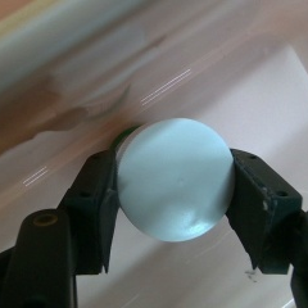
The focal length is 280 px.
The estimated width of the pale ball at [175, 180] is 3.7 centimetres.
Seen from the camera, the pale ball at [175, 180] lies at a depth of 8.6 centimetres.
